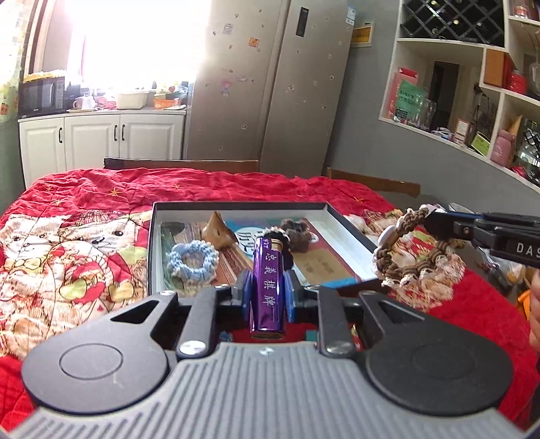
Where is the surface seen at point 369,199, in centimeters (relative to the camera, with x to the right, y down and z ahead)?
(28.1, -4.3, 65.2)

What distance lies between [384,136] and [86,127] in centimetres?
190.6

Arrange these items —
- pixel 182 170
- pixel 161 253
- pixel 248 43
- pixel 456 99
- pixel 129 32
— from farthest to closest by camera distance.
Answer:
pixel 456 99
pixel 129 32
pixel 248 43
pixel 182 170
pixel 161 253

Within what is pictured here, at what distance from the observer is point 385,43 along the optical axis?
3.722ft

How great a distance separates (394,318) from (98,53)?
2.42 metres

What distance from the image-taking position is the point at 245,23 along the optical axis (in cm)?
107.5

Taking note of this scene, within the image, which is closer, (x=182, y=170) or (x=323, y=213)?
(x=323, y=213)

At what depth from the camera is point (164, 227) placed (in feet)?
1.19

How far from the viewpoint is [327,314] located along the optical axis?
8.2 cm

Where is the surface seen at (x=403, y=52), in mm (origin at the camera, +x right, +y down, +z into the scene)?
(793, -944, 1080)

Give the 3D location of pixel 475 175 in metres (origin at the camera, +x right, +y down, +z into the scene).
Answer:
(0.868, -0.163, 0.775)

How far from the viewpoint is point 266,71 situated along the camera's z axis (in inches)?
49.52

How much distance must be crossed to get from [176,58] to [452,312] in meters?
2.26

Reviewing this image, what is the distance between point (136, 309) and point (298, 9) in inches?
64.03

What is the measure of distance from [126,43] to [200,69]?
3.598ft

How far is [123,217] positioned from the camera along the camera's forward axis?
1.220 ft

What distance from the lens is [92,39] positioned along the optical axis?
1322 millimetres

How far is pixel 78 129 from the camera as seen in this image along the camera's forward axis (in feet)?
4.24

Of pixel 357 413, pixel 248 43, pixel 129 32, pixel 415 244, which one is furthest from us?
pixel 129 32

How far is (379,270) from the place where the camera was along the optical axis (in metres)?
0.20

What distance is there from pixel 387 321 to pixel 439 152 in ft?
3.95

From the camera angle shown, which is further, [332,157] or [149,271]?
[332,157]

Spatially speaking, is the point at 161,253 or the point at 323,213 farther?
the point at 323,213
